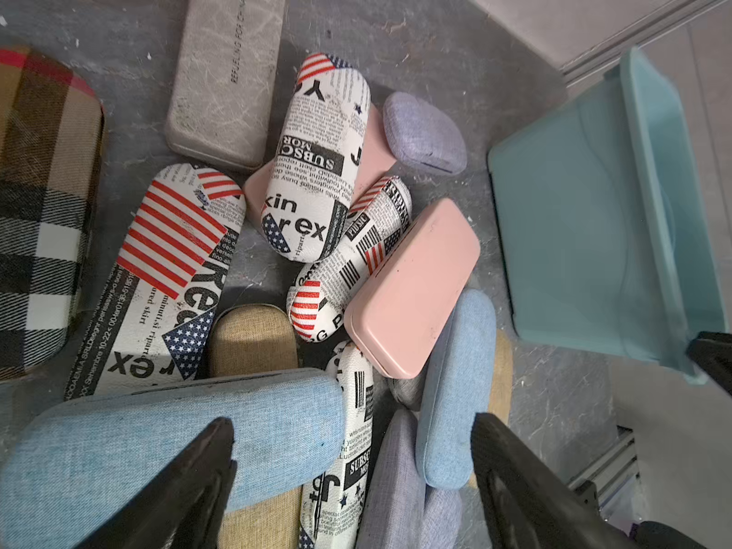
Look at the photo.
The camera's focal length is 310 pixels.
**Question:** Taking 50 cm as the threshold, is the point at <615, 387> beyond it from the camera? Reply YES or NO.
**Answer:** YES

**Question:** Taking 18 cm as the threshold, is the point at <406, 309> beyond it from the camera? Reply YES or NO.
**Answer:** YES

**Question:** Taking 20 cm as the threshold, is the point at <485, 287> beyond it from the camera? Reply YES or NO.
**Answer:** YES

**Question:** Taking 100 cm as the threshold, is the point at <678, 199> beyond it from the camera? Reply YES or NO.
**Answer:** NO

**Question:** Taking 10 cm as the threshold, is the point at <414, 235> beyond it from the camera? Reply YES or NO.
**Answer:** YES

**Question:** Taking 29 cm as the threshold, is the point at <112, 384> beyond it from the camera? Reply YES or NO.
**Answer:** NO

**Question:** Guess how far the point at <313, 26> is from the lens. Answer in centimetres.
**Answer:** approximately 29.9 cm

